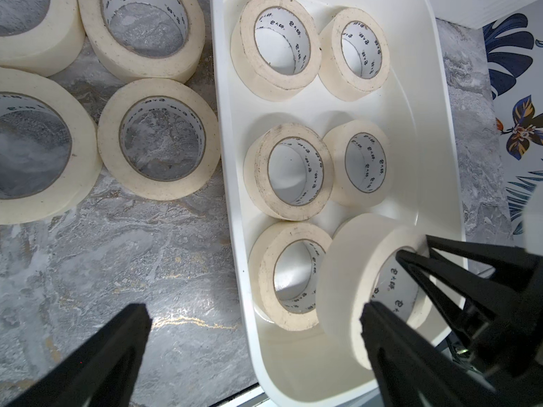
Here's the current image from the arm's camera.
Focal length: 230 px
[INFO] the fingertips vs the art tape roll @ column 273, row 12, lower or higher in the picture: lower
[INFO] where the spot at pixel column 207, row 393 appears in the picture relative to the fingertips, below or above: below
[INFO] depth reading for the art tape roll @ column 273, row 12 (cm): 29.3
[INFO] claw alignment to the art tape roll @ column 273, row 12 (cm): right by 2.3, up by 13.7
